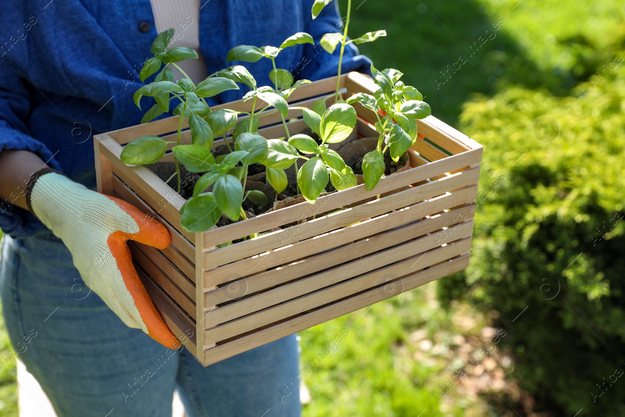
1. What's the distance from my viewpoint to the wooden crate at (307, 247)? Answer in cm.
About 98.8 centimetres
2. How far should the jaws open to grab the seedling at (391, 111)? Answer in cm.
About 8.8 centimetres
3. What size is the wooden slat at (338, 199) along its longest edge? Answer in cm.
About 32.4 centimetres
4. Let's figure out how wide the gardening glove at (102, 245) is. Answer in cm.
About 10.2 centimetres
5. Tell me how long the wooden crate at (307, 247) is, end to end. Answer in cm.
About 40.3 centimetres
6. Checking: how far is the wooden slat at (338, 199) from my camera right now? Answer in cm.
About 97.7 centimetres
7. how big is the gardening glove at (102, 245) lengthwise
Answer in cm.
About 26.5 centimetres
